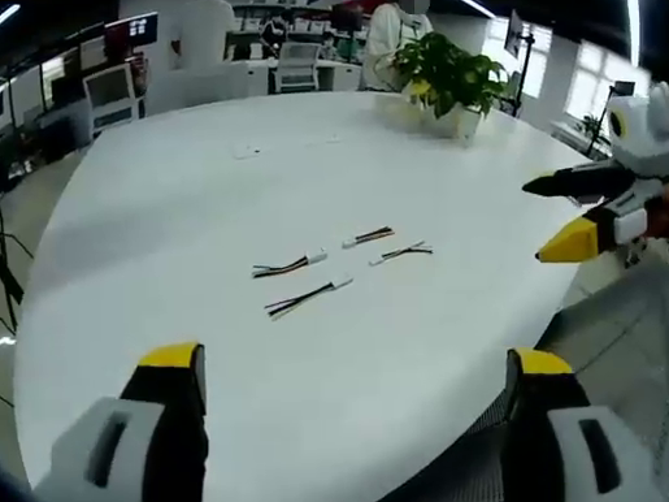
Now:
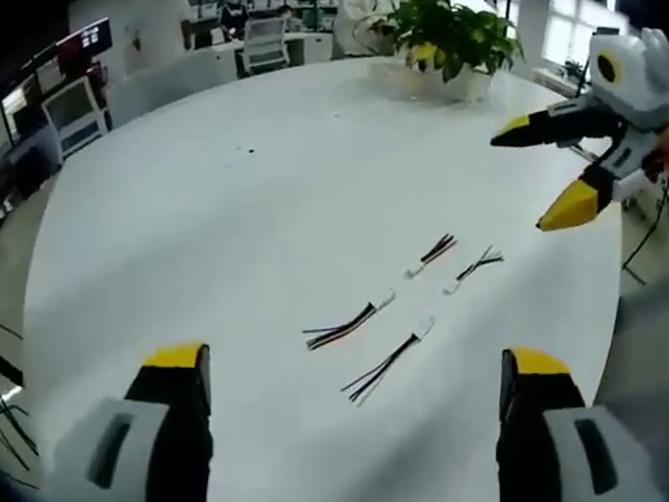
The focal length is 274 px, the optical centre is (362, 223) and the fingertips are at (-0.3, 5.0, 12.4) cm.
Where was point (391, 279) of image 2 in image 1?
[328, 245]
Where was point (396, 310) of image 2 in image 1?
[325, 266]
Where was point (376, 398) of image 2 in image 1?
[286, 318]
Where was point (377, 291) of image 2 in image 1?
[314, 251]
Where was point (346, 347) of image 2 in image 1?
[278, 281]
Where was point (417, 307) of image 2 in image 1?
[342, 267]
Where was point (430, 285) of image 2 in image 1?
[358, 256]
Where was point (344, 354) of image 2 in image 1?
[275, 284]
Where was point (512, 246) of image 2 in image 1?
[443, 244]
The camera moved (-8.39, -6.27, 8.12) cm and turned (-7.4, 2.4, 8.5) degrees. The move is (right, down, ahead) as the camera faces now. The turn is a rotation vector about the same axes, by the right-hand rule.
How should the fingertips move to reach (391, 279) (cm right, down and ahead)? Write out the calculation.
In image 1: (328, 245)
Lens distortion: small
Corrected for the turn = (328, 245) rotated by (7.4, -2.4, -8.5) degrees = (317, 215)
Disparity in x = 317 − 391 = -74 px
Pixels from centre = 317 − 362 = -45 px
Depth = (focal length × move right − pixels from centre × move ahead) ÷ disparity = (274 × (-8.39) − (-45) × 8.12) ÷ (-74) = (-2298.86 − (-365.4)) ÷ (-74) = -1933.46 ÷ (-74) = 26.1 cm
Right of the camera ≈ 2.9 cm
Down from the camera ≈ 5.5 cm
From the fingertips = (right, down, depth) − fingertips = (2.9, 5.5, 26.1) − (-0.3, 5.0, 12.4) = (3.2, 0.5, 13.7) cm
Between the fingers? no
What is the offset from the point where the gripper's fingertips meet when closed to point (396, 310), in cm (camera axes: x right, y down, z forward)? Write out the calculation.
In image 1: (325, 266)
Lens distortion: small
Corrected for the turn = (325, 266) rotated by (7.4, -2.4, -8.5) degrees = (318, 236)
Disparity in x = 318 − 396 = -78 px
Pixels from centre = 318 − 362 = -44 px
Depth = (focal length × move right − pixels from centre × move ahead) ÷ disparity = (274 × (-8.39) − (-44) × 8.12) ÷ (-78) = (-2298.86 − (-357.28)) ÷ (-78) = -1941.58 ÷ (-78) = 24.9 cm
Right of the camera ≈ 3.3 cm
Down from the camera ≈ 8.2 cm
From the fingertips = (right, down, depth) − fingertips = (3.3, 8.2, 24.9) − (-0.3, 5.0, 12.4) = (3.6, 3.2, 12.5) cm
Between the fingers? no
